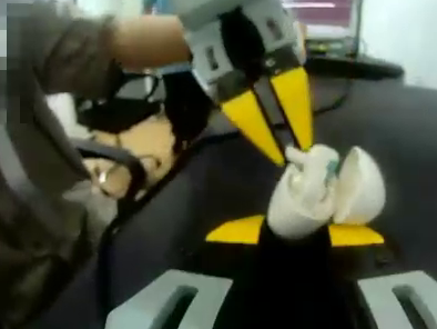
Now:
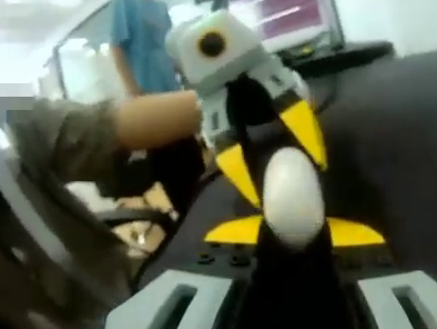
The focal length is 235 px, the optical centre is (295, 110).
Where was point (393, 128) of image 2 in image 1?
[397, 150]
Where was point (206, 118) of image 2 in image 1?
moved
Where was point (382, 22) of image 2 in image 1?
[403, 48]
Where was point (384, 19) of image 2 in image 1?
[404, 44]
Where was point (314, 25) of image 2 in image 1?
[341, 26]
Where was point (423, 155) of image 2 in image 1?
[422, 185]
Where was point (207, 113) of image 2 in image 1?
moved
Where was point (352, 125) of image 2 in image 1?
[357, 134]
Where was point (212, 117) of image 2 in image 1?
moved
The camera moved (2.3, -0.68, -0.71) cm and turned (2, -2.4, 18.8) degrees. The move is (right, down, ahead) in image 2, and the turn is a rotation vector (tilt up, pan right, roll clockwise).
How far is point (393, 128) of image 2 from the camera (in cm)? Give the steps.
In image 1: (397, 150)
Lens distortion: too large to triangulate
Estimated depth ≈ 22.1 cm
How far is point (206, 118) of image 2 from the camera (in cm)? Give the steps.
In image 1: it moved, so can't triangulate
Estimated depth ≈ 19.7 cm
